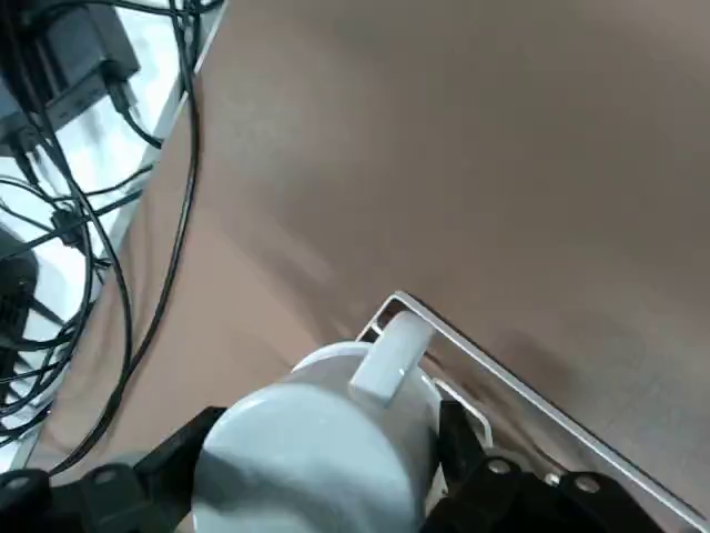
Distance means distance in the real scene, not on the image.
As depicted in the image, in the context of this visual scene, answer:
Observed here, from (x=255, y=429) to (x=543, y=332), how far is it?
19.9 cm

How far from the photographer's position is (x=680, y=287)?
0.757 feet

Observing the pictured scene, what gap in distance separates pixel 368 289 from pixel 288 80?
5.77 inches

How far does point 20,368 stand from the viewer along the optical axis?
40.5 centimetres

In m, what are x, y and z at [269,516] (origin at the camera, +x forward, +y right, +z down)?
(0.114, -0.023, 0.065)

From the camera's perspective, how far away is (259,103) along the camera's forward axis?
0.29m

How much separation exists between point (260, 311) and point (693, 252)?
269mm

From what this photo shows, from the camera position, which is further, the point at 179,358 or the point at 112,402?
the point at 112,402

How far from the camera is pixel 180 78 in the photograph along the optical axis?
307 mm

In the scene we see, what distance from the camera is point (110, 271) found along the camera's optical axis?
35.3cm

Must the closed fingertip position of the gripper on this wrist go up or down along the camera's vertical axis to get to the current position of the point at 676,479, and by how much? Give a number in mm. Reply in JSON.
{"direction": "down", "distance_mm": 69}

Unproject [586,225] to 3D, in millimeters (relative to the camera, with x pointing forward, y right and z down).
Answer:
(240, 129, -26)

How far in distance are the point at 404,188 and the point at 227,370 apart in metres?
0.20

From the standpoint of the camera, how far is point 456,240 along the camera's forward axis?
0.26 meters

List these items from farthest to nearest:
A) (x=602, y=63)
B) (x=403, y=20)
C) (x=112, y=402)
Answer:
1. (x=112, y=402)
2. (x=403, y=20)
3. (x=602, y=63)

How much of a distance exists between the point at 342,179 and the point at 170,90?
0.15 meters

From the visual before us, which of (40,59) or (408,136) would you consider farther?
(40,59)

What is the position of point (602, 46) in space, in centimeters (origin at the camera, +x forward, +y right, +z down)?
(22.4, 12.9, -11.9)

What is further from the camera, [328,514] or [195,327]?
[195,327]

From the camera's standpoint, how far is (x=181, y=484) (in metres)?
0.11

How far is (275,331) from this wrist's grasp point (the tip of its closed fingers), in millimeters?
168

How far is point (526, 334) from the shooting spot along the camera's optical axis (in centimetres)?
26.0

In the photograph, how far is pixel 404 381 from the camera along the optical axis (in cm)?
12.5

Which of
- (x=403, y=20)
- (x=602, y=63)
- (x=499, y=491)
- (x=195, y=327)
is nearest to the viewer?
(x=499, y=491)

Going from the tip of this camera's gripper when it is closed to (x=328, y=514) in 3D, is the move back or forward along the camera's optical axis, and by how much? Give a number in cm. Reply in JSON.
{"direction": "back", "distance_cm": 4.5}

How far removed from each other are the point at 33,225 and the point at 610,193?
0.45 metres

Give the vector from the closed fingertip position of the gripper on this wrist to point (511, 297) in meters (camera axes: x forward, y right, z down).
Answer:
(0.103, 0.102, -0.036)
